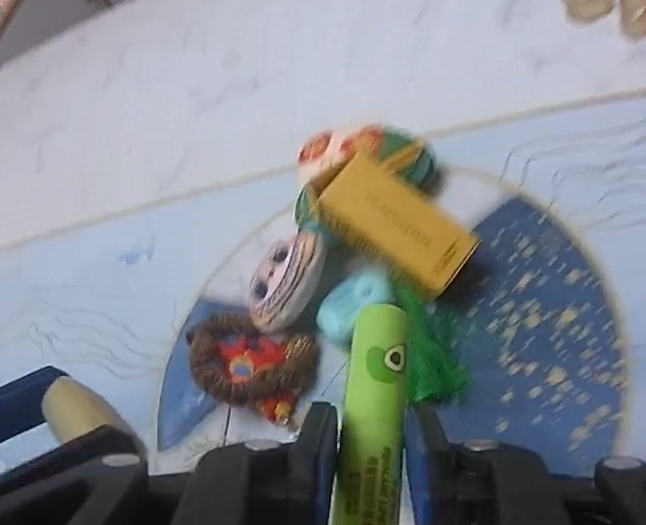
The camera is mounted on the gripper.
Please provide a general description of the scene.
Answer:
A dark gripper holds a light green tube above a pale, patterned surface decorated with a large circular design. Beyond the tube lies a cluster of small, colourful items, including a yellow box, a brown fuzzy ring-shaped object and some green mesh-like material.
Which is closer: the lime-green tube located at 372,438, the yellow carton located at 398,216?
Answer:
lime-green tube
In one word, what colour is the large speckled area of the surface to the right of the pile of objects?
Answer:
Blue
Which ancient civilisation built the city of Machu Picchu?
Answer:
Machu Picchu was built by the Inca civilisation.
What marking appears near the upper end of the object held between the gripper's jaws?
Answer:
It bears a dark green shape containing a pale circle with a dark centre, resembling an eye or a cut avocado.
